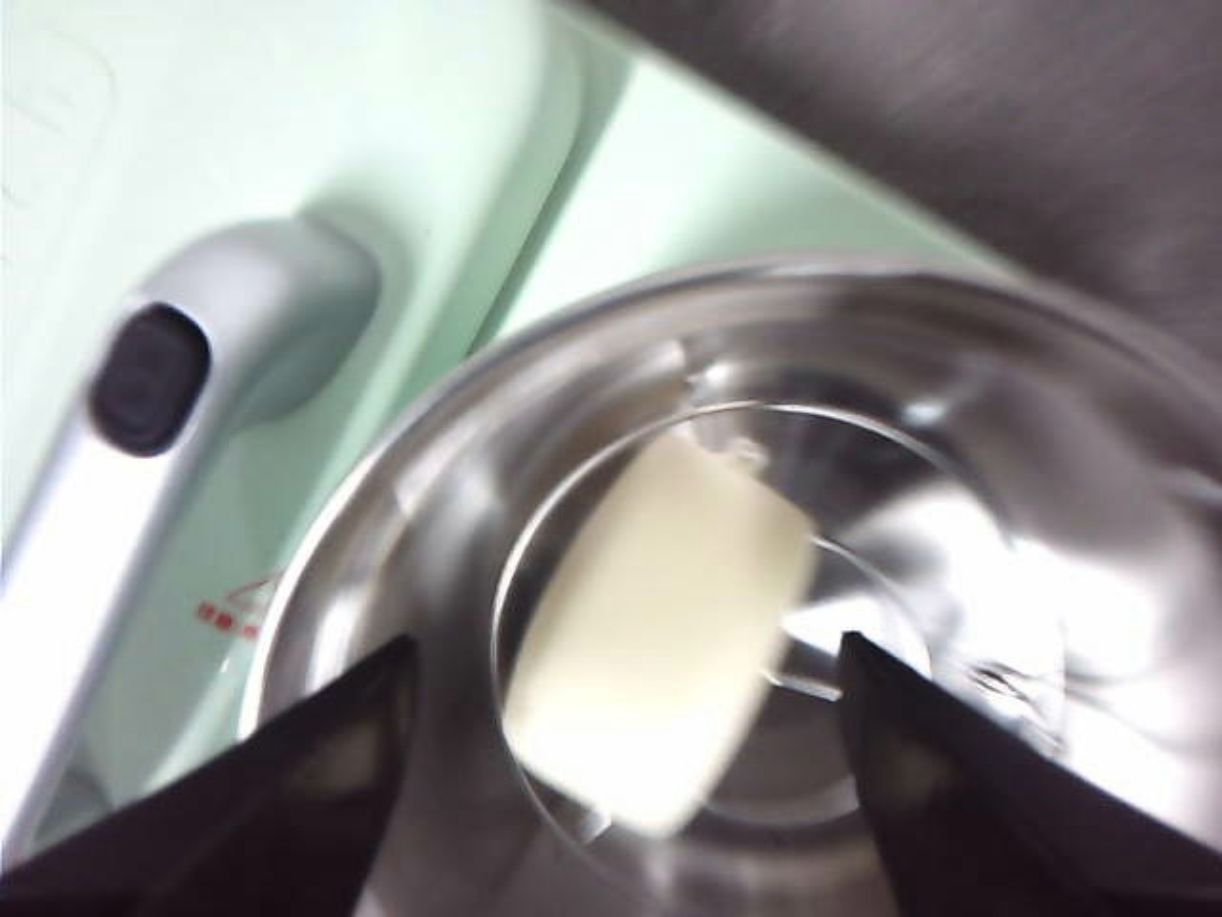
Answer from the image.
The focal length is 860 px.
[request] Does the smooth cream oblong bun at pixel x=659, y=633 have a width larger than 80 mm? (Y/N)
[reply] N.
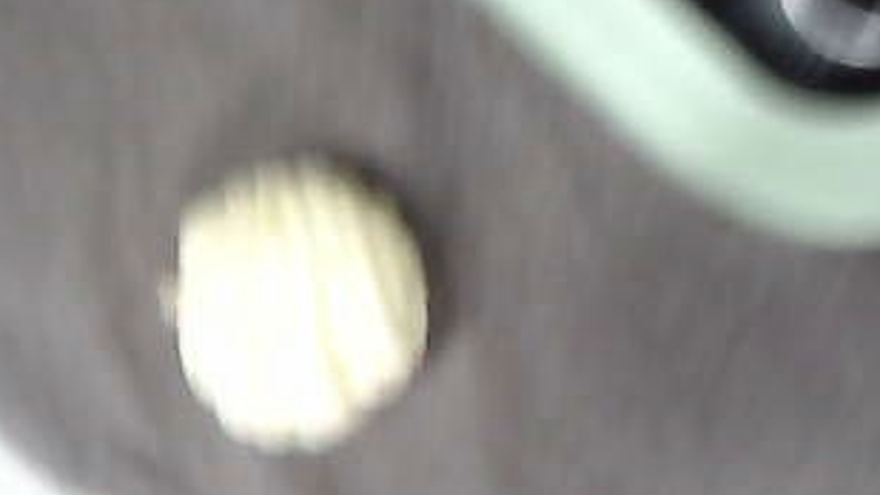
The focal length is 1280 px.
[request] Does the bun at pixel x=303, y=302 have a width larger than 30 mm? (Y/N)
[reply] Y.
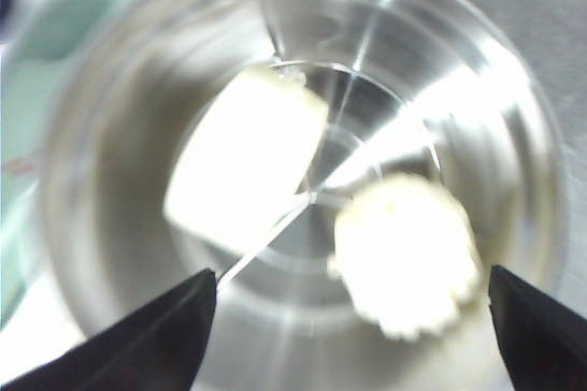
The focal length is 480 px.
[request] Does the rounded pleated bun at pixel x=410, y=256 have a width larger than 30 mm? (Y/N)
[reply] Y.
